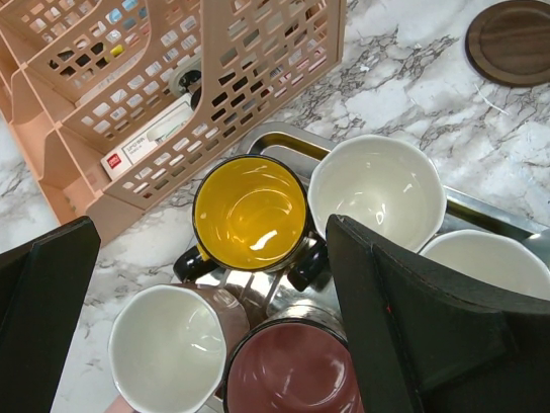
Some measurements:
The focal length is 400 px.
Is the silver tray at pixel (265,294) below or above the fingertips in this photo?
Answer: below
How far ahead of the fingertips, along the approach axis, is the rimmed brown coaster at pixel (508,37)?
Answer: 0.248 metres
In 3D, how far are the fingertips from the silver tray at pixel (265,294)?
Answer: 0.232 metres
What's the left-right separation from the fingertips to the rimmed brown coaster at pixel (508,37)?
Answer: right 0.268 metres
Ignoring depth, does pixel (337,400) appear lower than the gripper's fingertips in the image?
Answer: yes
